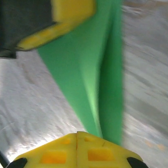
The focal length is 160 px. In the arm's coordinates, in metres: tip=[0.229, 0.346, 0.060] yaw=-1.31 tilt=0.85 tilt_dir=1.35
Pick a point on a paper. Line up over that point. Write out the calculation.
Paper: at (95, 63)
Where the gripper would land: (115, 121)
Offset right in the image ≈ -0.017 m
Offset up in the image ≈ 0.045 m
Image right, in the arm's axes = (cos(yaw), sin(yaw)) = (cos(-1.31), sin(-1.31)) = (0.258, -0.966)
Image up, in the arm's axes = (-sin(yaw), cos(yaw)) = (0.966, 0.258)
Move = offset right × image right + offset up × image up = -0.017 × (0.258, -0.966) + 0.045 × (0.966, 0.258) = (0.039, 0.028) m
Target = tip + move = (0.229, 0.346) + (0.039, 0.028) = (0.268, 0.374) m
Distance to move = √(0.039² + 0.028²) = 0.048 m
Lined up before moving (within 0.02 m)? 0.048 ≥ 0.02, so no
